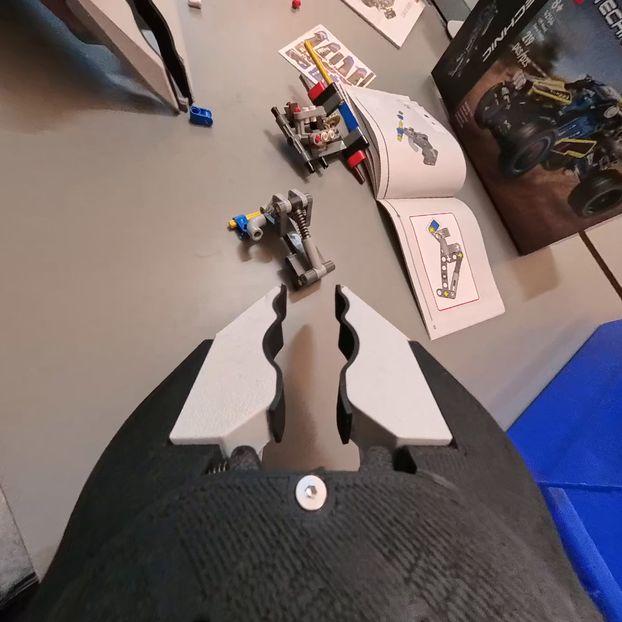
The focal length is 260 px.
[request] How far back from the lens is the spot at x=594, y=248? Measure in cm.
[reply] approximately 36.0cm
[request] Tell me the distance from the viewpoint to the spot at x=522, y=434. Measure in cm.
[reply] approximately 20.0cm
[request] Which is closer to where the photo was taken from, the spot at x=357, y=244 or the spot at x=257, y=270?
[reply] the spot at x=257, y=270
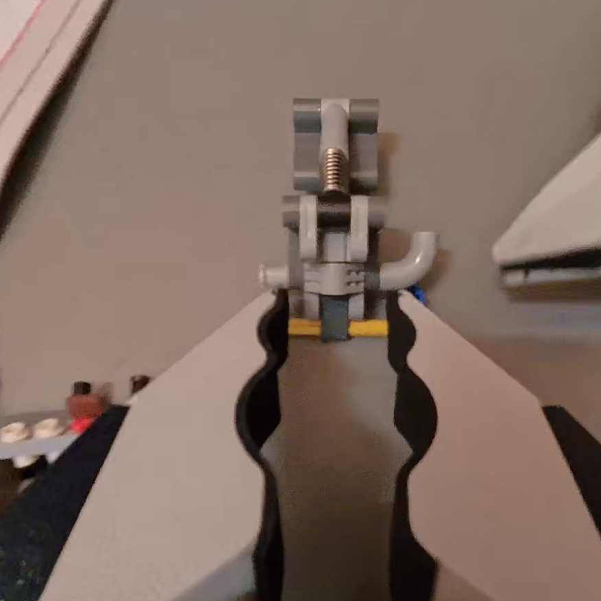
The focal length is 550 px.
[request] How far back from the lens is the spot at x=135, y=575? Measure in cm.
[reply] approximately 6.6cm
[request] Tell me the distance from the viewpoint to the spot at x=323, y=250. Measure in cm.
[reply] approximately 13.9cm
[request] Which is closer to where the photo was taken from, the spot at x=118, y=111 or the spot at x=240, y=336?
[reply] the spot at x=240, y=336
